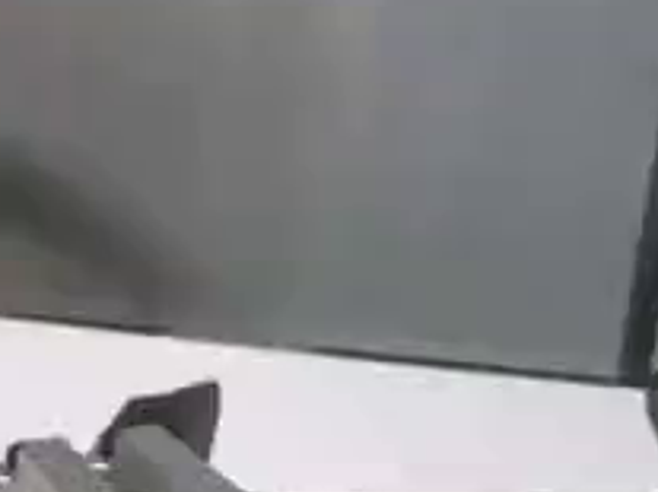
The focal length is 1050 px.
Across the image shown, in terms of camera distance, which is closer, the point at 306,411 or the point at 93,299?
the point at 306,411

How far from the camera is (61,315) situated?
2.024m

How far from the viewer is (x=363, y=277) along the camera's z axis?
194.2 cm

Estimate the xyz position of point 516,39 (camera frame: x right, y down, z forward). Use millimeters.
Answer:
(321, -352, 1750)

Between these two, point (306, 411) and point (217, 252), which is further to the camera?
point (217, 252)

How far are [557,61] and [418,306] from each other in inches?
20.43

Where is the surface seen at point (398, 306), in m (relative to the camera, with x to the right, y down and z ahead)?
(0.132, 0.108, 1.959)

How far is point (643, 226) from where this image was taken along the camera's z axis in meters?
1.856

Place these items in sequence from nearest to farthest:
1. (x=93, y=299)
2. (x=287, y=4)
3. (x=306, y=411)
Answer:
1. (x=306, y=411)
2. (x=287, y=4)
3. (x=93, y=299)

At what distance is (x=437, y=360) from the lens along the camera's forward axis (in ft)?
6.546

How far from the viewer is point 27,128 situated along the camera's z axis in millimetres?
1889

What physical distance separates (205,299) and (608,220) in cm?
75.4

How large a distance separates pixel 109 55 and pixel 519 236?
2.599ft

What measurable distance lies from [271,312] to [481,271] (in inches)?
15.64

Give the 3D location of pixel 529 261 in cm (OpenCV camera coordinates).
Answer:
(36.6, 2.6, 190.3)

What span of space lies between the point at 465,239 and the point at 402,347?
24.7 cm

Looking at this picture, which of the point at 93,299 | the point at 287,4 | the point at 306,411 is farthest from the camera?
the point at 93,299

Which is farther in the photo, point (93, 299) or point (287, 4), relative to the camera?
point (93, 299)

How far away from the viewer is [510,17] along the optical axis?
1.737 m

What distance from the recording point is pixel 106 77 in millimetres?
1838

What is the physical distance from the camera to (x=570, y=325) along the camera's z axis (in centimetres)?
194.5

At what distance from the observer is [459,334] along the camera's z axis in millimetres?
1972

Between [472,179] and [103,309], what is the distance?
2.405 ft
